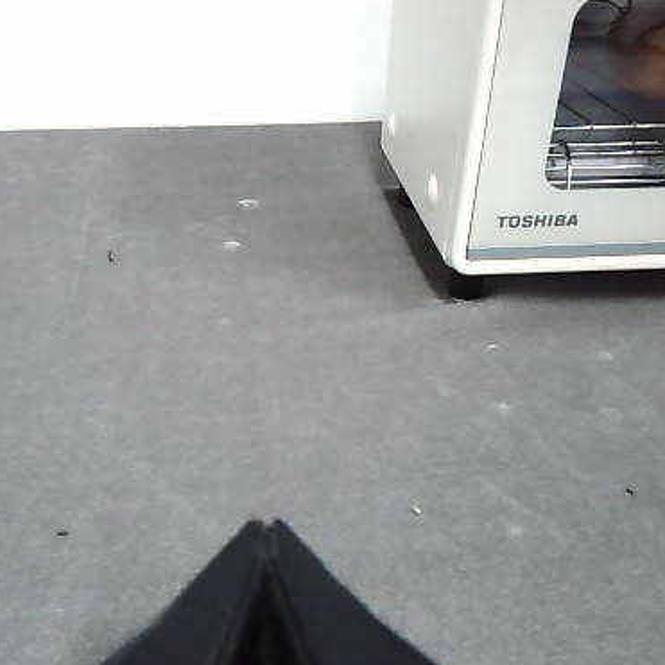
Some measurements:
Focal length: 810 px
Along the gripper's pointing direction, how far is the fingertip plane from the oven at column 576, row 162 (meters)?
0.304m.
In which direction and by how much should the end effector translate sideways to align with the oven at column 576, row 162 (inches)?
Estimate: 5.9in to the right.
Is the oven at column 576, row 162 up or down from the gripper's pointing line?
Go up.
